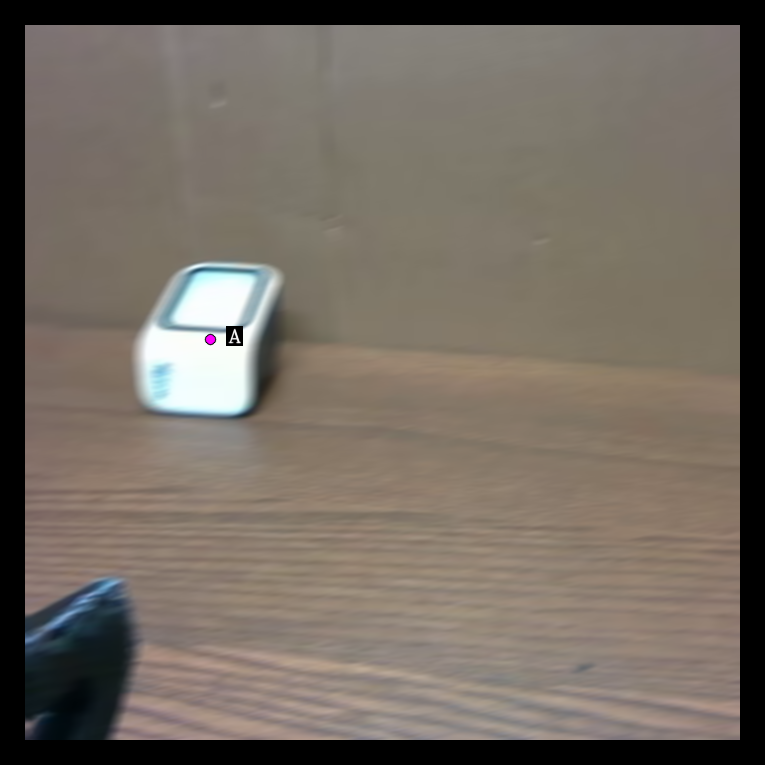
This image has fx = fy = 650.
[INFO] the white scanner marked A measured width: 10 centimeters.
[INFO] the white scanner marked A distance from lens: 49 centimeters.
